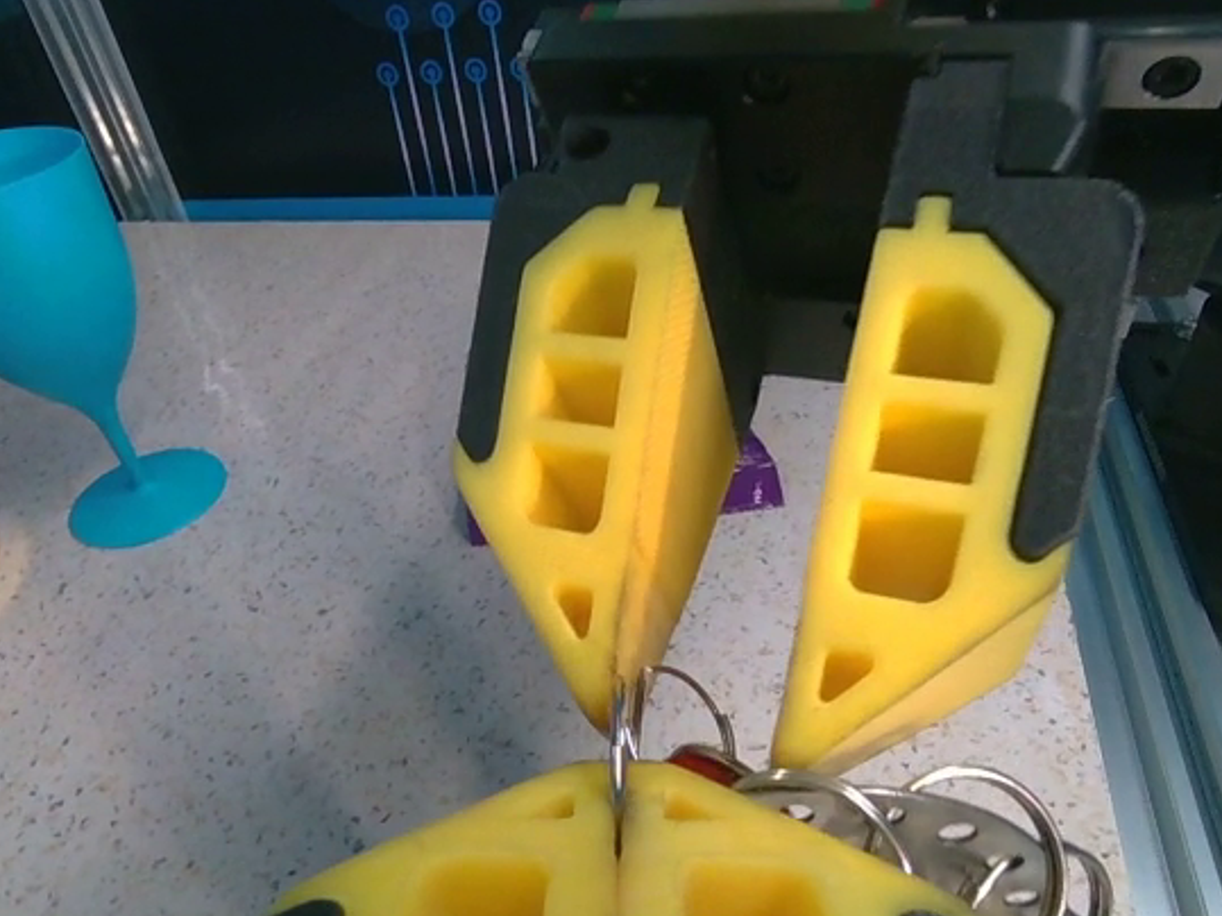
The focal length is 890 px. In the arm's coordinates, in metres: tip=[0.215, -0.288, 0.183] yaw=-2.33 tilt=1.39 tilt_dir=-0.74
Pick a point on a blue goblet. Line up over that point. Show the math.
Blue goblet: pixel (1, 232)
Going straight down, the gripper lands: below the picture
Error right in the picture ≈ -0.224 m
Error up in the picture ≈ 0.243 m
Picture right, in the arm's axes = (cos(yaw), sin(yaw)) = (cos(-2.33), sin(-2.33)) = (-0.688, -0.725)
Picture up, in the arm's axes = (-sin(yaw), cos(yaw)) = (0.725, -0.688)
Move = error right × picture right + error up × picture up = -0.224 × (-0.688, -0.725) + 0.243 × (0.725, -0.688) = (0.330, -0.005) m
Target = tip + move = (0.215, -0.288) + (0.330, -0.005) = (0.545, -0.293) m
Length of the move = √(0.330² + (-0.005)²) = 0.330 m
Lined up already (within 0.02 m)? 0.330 ≥ 0.02, so no
